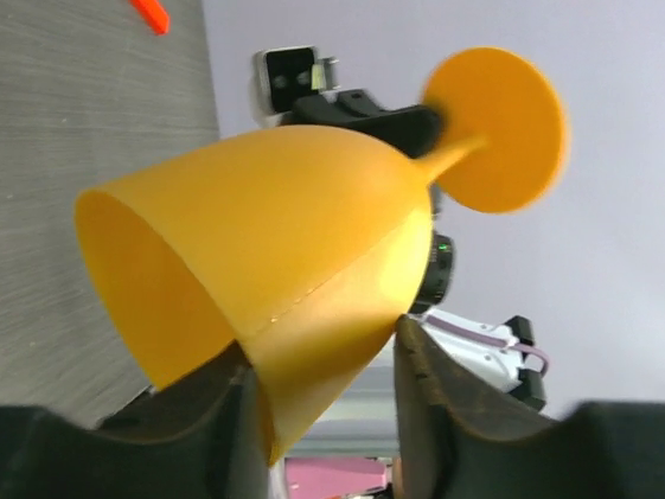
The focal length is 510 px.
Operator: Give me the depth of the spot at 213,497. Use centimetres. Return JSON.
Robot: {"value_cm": 7.1}
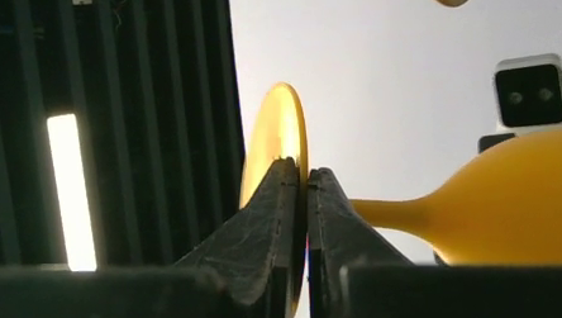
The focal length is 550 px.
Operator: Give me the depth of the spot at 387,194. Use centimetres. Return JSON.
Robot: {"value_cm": 84.8}
